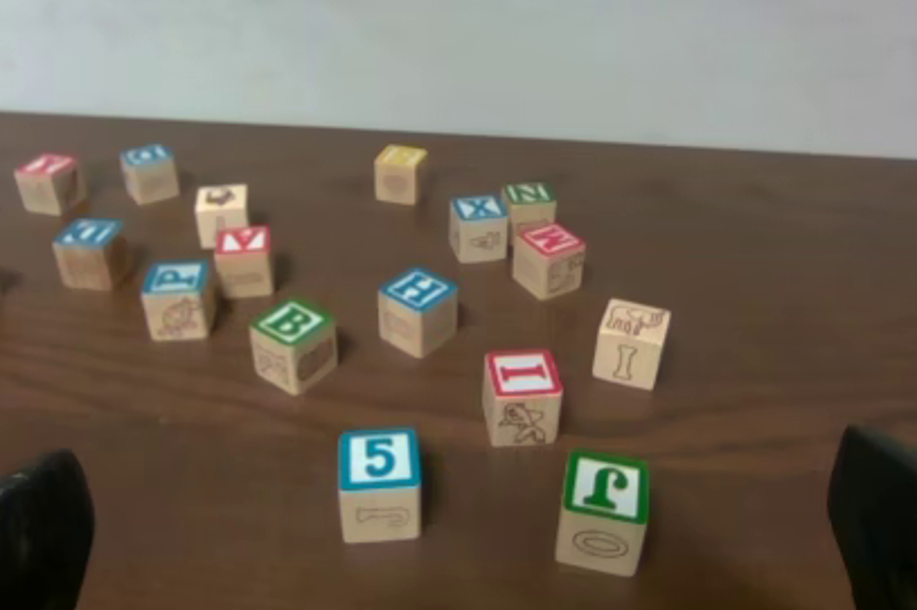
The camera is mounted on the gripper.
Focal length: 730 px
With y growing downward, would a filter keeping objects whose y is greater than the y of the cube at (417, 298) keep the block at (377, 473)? yes
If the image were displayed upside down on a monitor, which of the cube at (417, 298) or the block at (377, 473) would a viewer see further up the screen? the block
